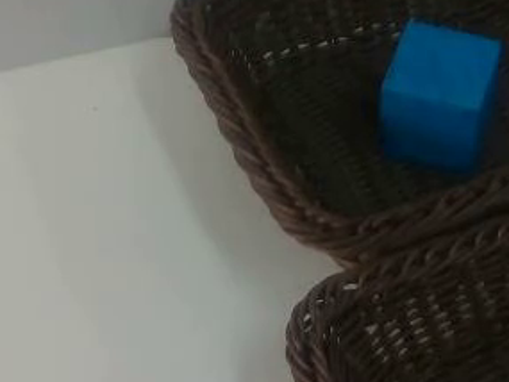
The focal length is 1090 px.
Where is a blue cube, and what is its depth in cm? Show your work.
Pixel: (438, 88)
Edges: (421, 163), (453, 31)
Size in pixels = sqrt((453 - 421)**2 + (163 - 31)**2) = 136 px
Physical size ~ 6.8 cm
Depth = focal length * physical size / size in pixels = 1090 * 6.8 / 136 = 54.5 cm
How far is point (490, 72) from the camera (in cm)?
53.6
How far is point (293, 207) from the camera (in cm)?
47.4
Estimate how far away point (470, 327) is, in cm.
49.9
